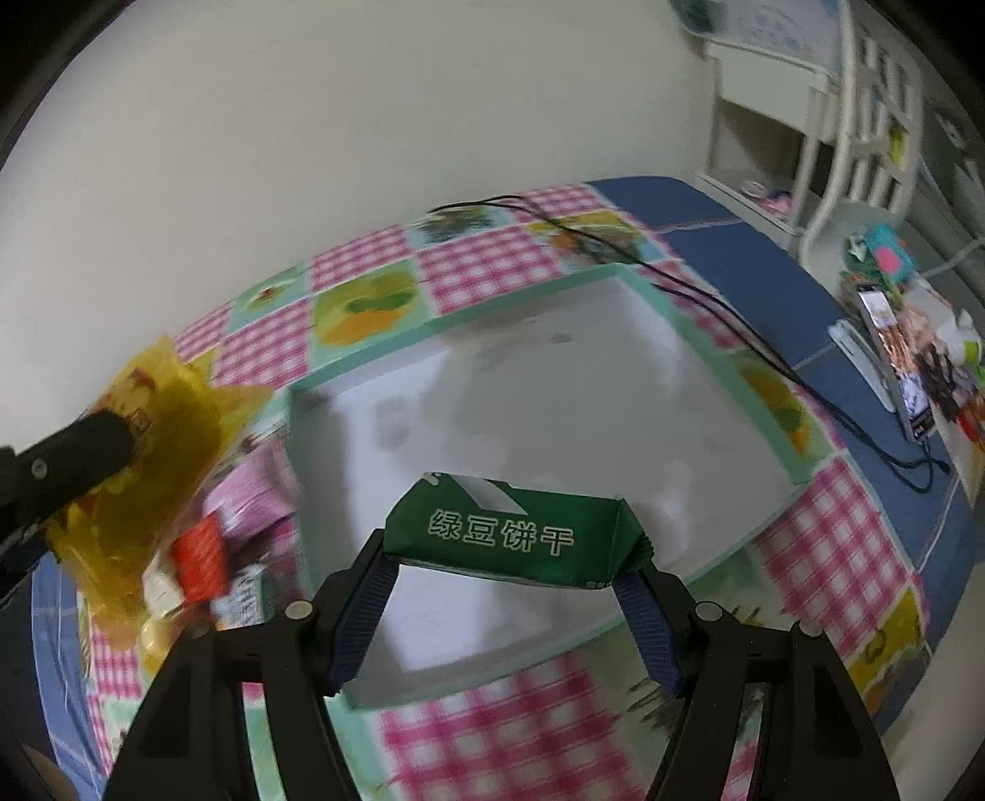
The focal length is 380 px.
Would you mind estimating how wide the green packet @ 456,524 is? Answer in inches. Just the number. 1.0
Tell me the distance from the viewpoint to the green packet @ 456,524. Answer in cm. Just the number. 9.9
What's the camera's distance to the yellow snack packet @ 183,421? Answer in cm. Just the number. 8.6
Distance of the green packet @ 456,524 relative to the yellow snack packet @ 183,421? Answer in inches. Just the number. 3.6
